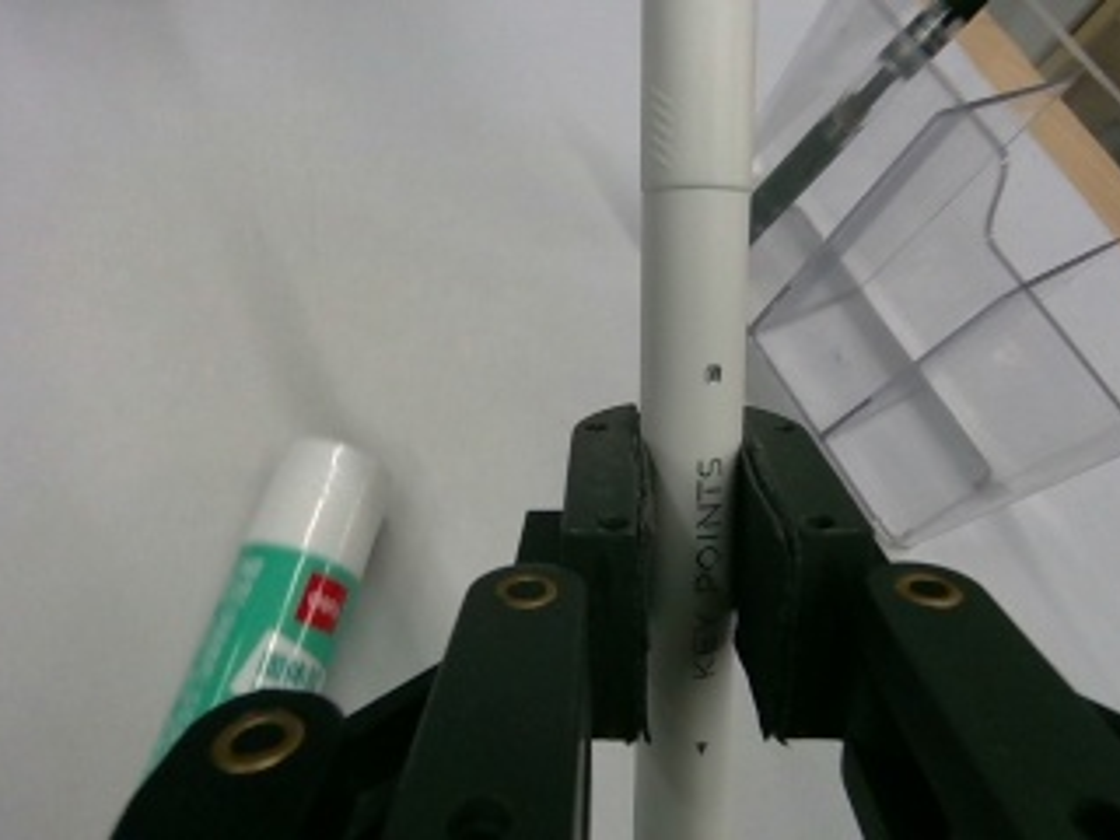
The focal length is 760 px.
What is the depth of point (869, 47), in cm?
17.7
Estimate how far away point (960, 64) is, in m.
0.222
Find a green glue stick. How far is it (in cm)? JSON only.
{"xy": [267, 649], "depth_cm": 14.2}
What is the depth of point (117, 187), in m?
0.203
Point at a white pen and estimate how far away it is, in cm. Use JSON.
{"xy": [694, 656], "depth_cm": 9.3}
